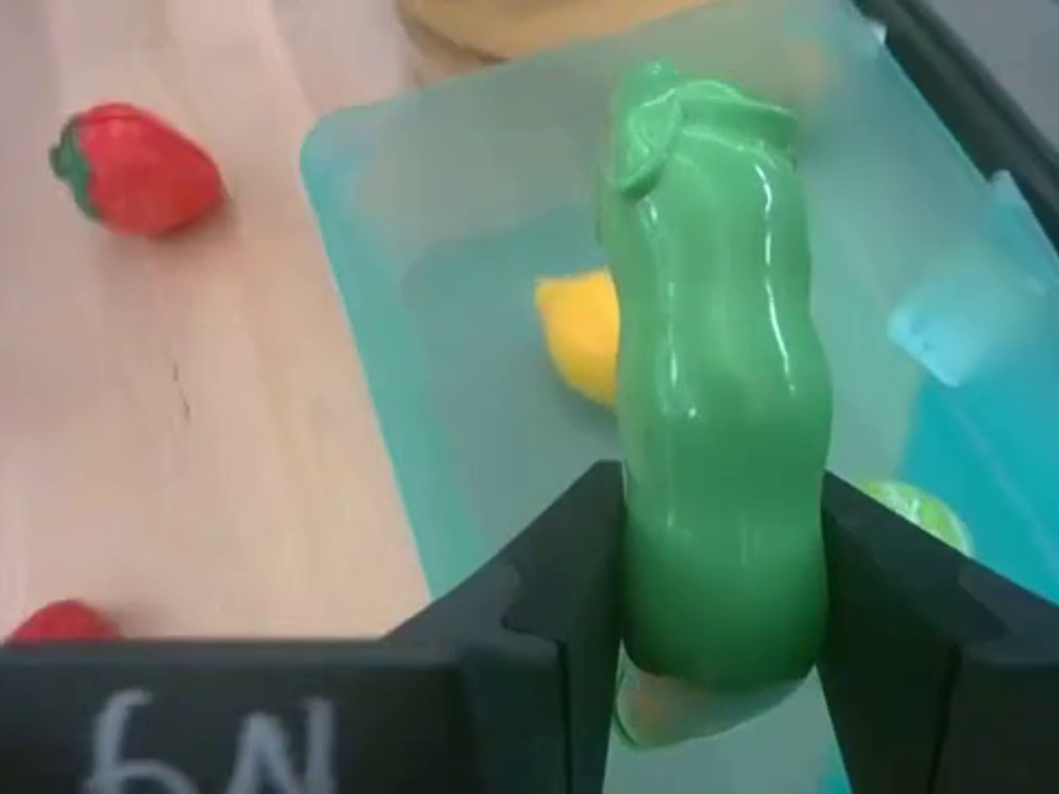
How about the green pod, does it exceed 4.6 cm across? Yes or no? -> no
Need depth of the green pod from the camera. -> 8.4 cm
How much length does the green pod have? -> 8.5 cm
